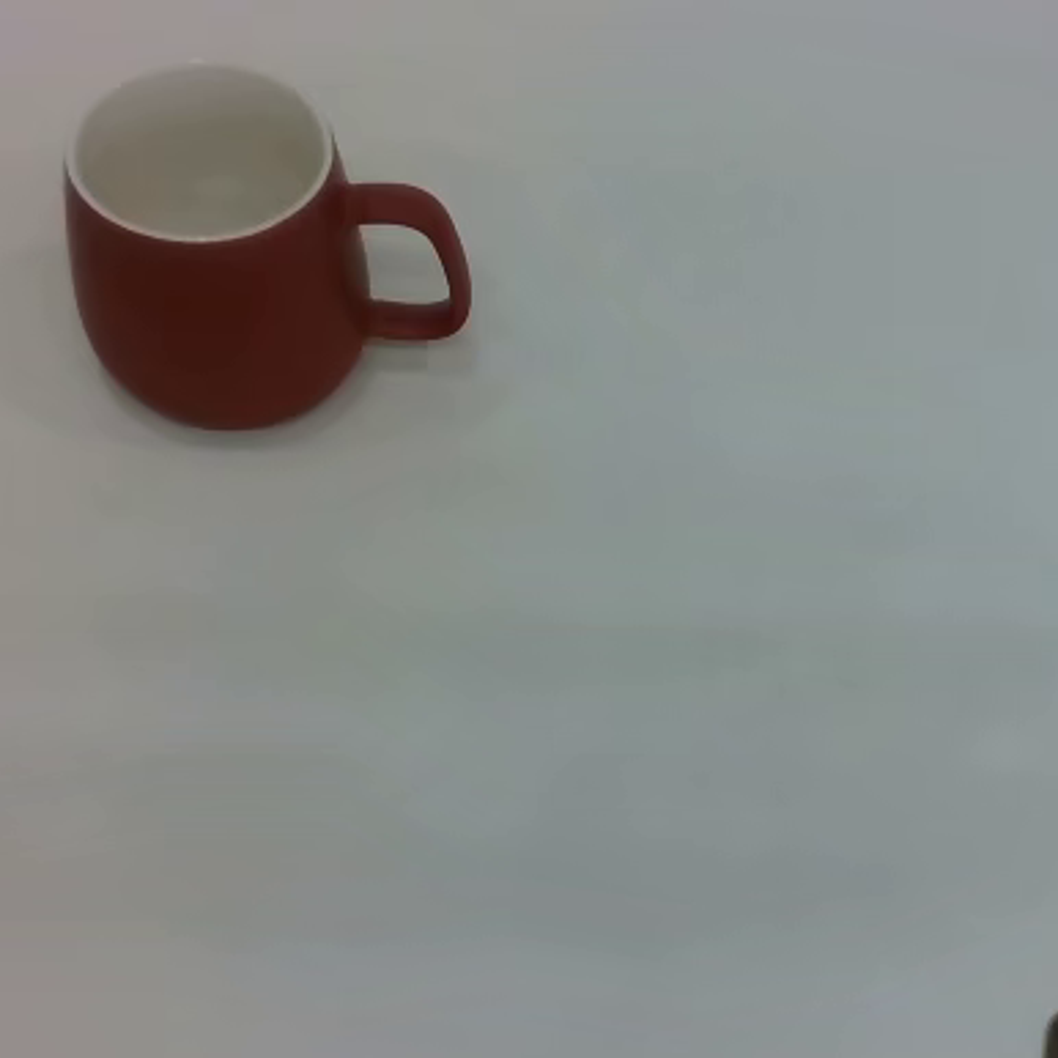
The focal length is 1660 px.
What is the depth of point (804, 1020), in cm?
48.9
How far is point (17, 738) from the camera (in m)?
0.507
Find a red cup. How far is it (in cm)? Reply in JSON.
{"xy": [212, 206], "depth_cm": 57.0}
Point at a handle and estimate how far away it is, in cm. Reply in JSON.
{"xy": [376, 204], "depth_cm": 56.2}
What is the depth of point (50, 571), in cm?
53.7
